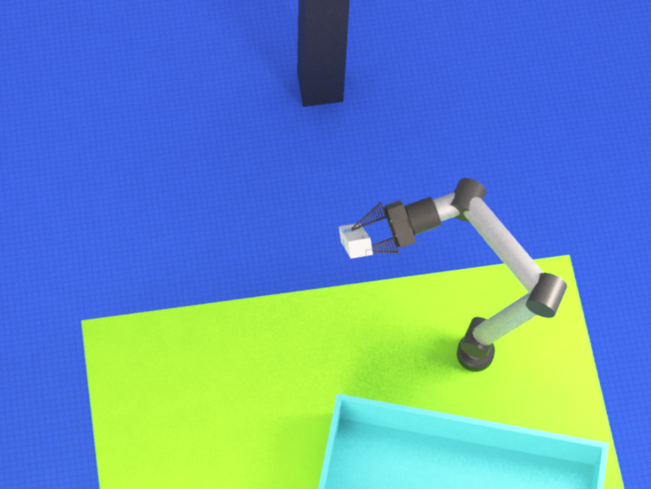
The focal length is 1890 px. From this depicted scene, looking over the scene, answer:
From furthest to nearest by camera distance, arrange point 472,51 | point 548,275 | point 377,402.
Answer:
point 472,51
point 377,402
point 548,275

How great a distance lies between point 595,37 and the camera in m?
5.500

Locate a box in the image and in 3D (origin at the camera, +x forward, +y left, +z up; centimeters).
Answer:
(356, 241), at (397.3, -6.4, 0.6)

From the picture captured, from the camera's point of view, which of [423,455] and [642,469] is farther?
[642,469]

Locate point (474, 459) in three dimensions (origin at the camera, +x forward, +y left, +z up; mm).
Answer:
(4213, -330, -477)

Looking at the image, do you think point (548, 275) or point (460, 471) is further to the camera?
point (460, 471)

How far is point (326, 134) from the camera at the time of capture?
17.531 feet

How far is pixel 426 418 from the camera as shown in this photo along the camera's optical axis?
13.609ft

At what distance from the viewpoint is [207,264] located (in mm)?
5161

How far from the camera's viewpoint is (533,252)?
17.058 ft

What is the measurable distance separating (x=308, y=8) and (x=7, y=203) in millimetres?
1019

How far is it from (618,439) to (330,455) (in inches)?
45.71

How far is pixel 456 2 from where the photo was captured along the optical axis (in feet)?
18.178

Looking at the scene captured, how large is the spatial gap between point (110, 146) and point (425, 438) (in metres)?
1.533

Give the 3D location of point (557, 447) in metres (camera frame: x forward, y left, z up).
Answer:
(4.161, -0.509, -0.446)

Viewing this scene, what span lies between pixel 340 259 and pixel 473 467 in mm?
1110

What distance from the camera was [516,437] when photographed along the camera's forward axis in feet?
13.613

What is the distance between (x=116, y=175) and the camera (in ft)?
17.296
